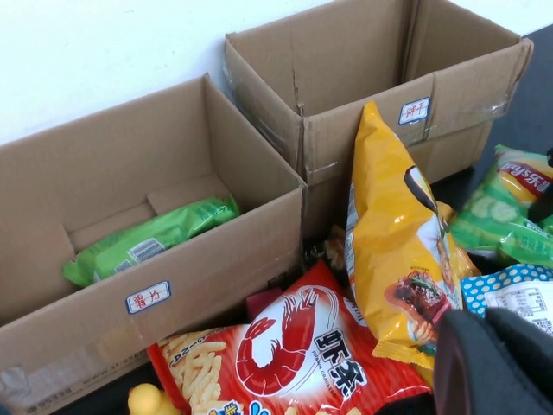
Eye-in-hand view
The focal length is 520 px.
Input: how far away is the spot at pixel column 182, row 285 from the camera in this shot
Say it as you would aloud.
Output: forty-five centimetres
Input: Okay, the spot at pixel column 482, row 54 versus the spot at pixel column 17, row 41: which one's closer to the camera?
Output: the spot at pixel column 17, row 41
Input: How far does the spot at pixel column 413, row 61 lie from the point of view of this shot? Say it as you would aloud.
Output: seventy-six centimetres
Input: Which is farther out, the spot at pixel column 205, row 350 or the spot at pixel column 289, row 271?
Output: the spot at pixel column 289, row 271
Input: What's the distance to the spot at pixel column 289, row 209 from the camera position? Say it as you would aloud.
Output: forty-eight centimetres
